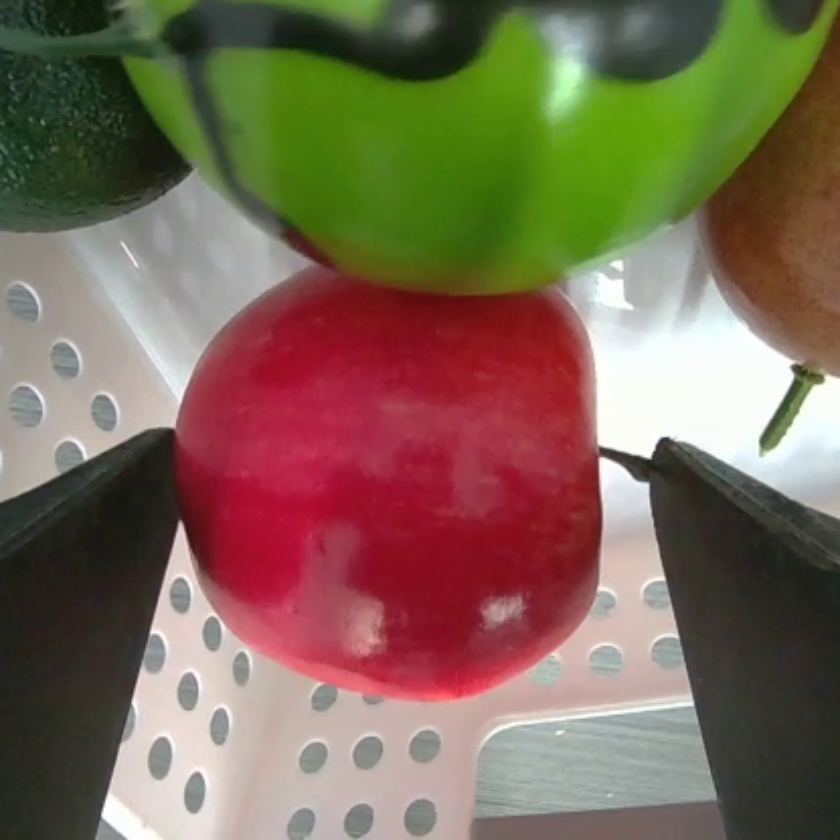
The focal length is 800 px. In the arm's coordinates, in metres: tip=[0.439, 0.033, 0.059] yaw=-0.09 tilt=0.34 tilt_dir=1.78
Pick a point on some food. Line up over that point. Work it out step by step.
Food: pixel (387, 464)
Where the gripper would land: (413, 447)
Error right in the image ≈ 0.000 m
Error up in the image ≈ 0.024 m (measured in the arm's xy plane; from this camera angle, the point appears below the landing spot)
Image right, in the arm's axes = (cos(yaw), sin(yaw)) = (cos(-0.09), sin(-0.09)) = (0.996, -0.090)
Image up, in the arm's axes = (-sin(yaw), cos(yaw)) = (0.090, 0.996)
Move = error right · image right + error up · image up = 0.000 · (0.996, -0.090) + 0.024 · (0.090, 0.996) = (0.002, 0.024) m
New position = tip + move = (0.439, 0.033) + (0.002, 0.024) = (0.441, 0.057) m
Distance to move = √(0.002² + 0.024²) = 0.024 m
Lined up before the move (within 0.02 m)? 0.024 ≥ 0.02, so no
